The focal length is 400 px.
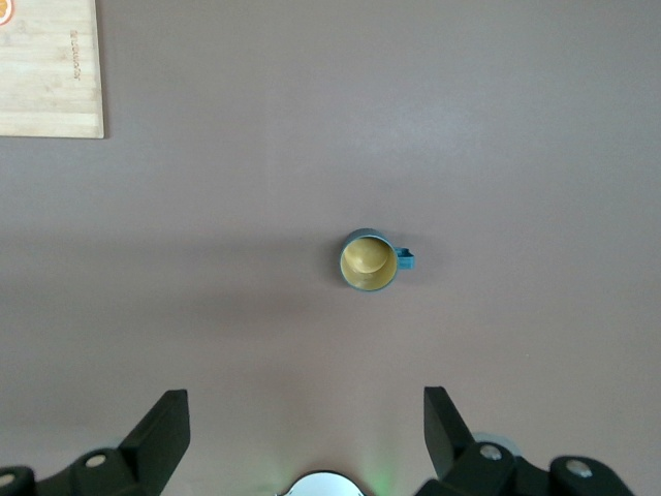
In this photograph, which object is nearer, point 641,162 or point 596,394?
point 641,162

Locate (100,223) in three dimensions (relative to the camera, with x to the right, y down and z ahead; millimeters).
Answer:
(-385, -43, 657)

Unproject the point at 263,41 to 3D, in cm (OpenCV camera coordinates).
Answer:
(-10.4, -31.1, 59.4)

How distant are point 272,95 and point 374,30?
0.584 feet

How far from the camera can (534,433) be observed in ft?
2.22

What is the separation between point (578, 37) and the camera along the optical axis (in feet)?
1.86

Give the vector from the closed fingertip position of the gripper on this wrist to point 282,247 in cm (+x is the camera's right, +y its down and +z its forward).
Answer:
(-7.1, -6.3, 48.2)

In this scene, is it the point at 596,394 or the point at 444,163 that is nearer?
the point at 444,163

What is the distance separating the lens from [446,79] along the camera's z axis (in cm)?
58.8

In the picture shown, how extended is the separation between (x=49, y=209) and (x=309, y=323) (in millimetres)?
473

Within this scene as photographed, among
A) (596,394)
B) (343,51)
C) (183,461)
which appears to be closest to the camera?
(343,51)

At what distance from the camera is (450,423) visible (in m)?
0.12

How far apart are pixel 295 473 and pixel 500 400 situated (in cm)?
38.3

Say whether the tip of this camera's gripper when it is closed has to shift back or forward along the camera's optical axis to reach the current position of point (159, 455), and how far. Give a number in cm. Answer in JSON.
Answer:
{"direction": "back", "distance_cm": 3.9}

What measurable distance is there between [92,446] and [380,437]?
20.89 inches

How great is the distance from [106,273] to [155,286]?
0.283 feet

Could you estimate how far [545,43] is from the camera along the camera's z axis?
0.57 meters

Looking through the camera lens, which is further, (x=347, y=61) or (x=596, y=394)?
(x=596, y=394)

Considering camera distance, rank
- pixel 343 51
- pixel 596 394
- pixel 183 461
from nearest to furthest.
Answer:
pixel 343 51
pixel 596 394
pixel 183 461

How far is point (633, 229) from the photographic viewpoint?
1.997ft

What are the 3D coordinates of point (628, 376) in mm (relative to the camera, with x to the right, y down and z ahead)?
(484, 208, 649)

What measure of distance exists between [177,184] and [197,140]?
79 mm

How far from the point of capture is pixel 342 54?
0.59 meters

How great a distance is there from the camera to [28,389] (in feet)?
2.36

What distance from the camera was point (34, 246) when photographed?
0.67m

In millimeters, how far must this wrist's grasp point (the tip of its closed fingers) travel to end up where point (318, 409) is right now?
571

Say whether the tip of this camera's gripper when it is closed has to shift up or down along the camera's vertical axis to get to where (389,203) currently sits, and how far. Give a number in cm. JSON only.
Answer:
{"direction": "up", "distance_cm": 13.2}
